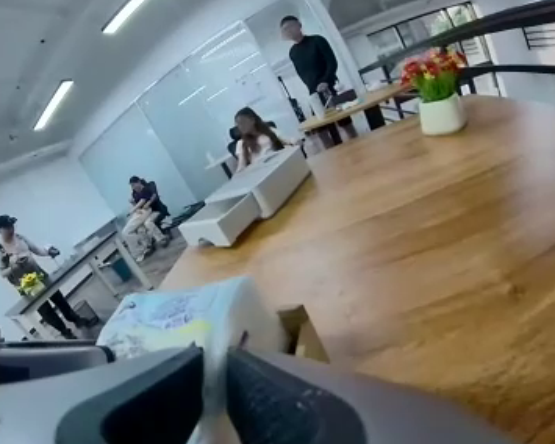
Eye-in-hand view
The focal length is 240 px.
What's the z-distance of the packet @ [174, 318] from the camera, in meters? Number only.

0.119

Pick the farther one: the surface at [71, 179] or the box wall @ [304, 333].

surface at [71, 179]

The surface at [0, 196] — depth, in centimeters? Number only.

230.9

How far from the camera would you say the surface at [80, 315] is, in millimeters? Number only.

1980

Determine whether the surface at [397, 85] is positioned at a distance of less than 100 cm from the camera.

no

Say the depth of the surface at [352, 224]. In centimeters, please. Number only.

37.1

